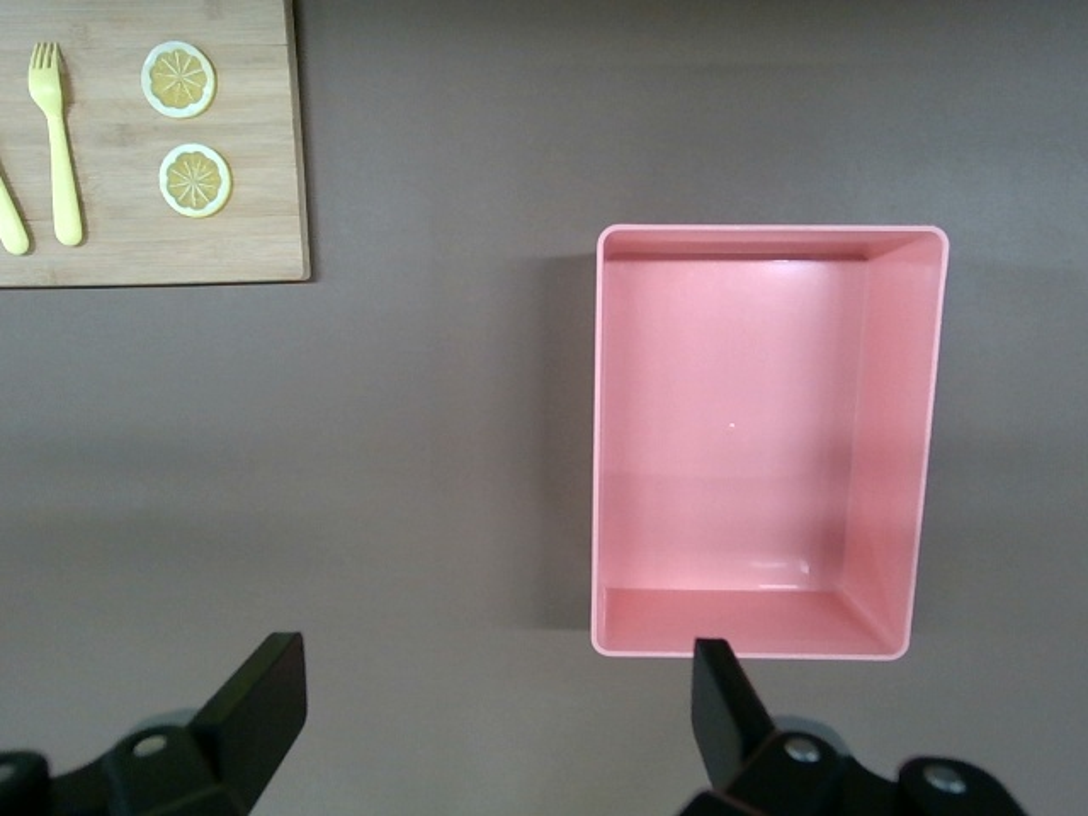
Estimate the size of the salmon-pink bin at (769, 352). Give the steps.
Physical size ≈ 32.4 cm
Opposite edges: (766, 657), (772, 227)
Size in pixels = sqrt((772 - 766)^2 + (657 - 227)^2) = 430 px
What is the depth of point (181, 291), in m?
0.570
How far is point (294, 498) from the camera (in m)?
0.598
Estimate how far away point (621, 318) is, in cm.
56.6
